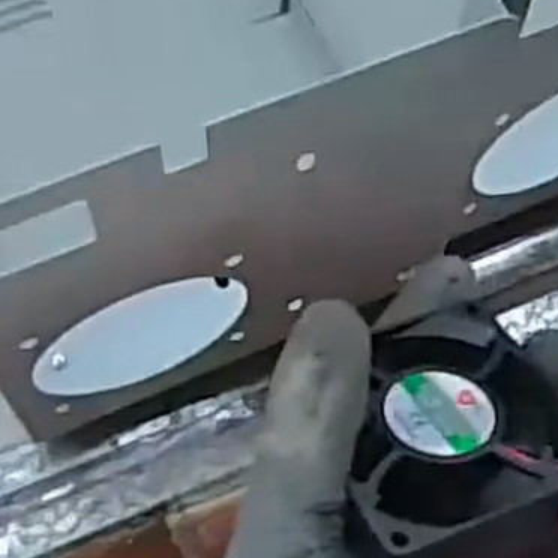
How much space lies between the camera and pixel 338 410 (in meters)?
0.28

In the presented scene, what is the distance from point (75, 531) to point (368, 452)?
14.8 cm

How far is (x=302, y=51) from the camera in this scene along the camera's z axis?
0.46 m

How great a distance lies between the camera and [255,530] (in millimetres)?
285

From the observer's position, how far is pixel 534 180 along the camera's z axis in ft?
1.41

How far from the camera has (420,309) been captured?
0.34 metres

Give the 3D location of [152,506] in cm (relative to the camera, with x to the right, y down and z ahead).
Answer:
(-4.3, 7.8, 40.9)

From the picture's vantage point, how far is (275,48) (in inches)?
18.39

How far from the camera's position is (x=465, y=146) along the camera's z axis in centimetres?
34.7

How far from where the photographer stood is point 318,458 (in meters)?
0.28

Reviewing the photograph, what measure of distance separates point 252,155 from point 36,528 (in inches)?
6.98

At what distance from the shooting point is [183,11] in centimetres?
47.7

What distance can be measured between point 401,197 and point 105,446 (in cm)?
14.4

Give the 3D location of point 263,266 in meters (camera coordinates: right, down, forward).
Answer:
(-0.004, -0.004, 0.350)

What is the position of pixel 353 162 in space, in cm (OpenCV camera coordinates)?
(2.0, -3.2, 32.1)
